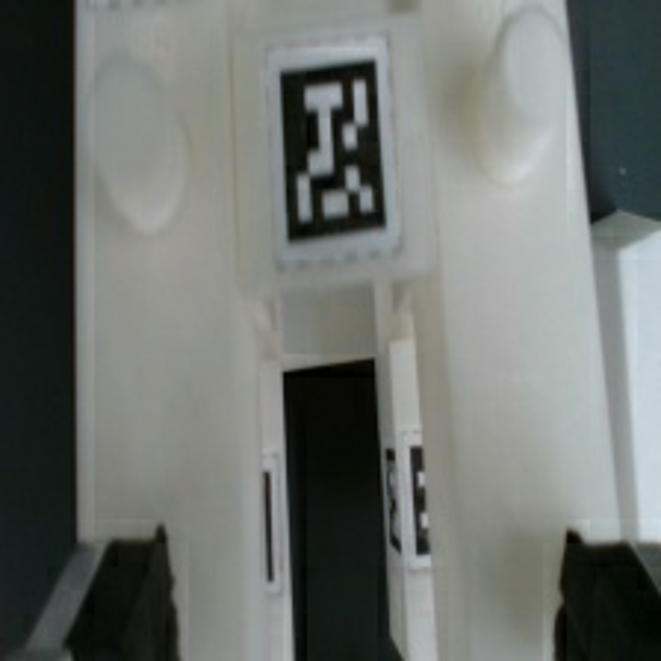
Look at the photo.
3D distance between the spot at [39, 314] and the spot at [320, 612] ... 14.2 cm.
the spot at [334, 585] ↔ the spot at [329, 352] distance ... 6.5 cm.
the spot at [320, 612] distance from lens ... 22.0 cm.
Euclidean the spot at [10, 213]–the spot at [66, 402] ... 4.8 cm.
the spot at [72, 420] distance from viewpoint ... 20.1 cm.
